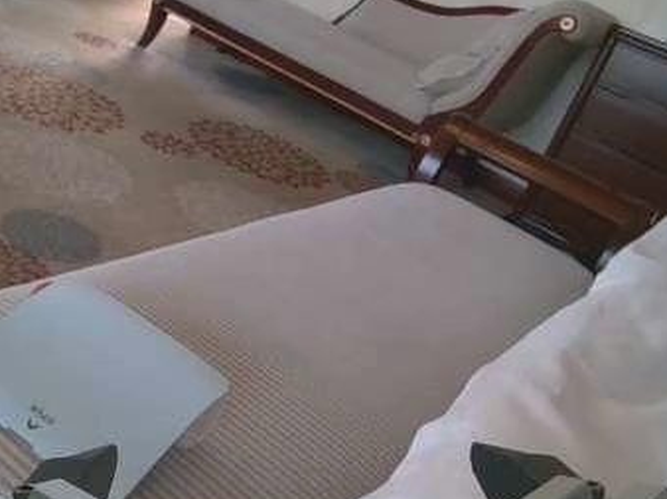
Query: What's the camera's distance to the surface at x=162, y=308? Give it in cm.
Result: ~84.3 cm
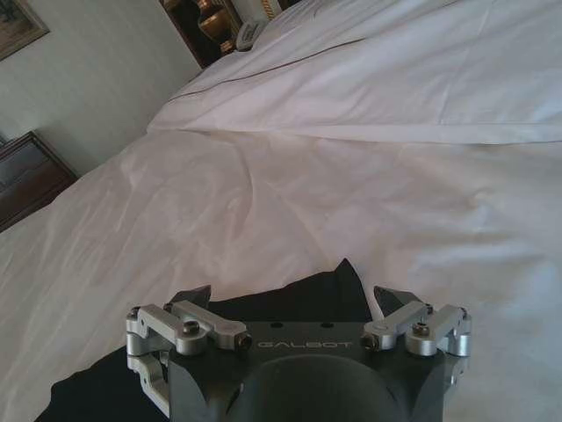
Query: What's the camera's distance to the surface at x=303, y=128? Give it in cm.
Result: ~58.9 cm
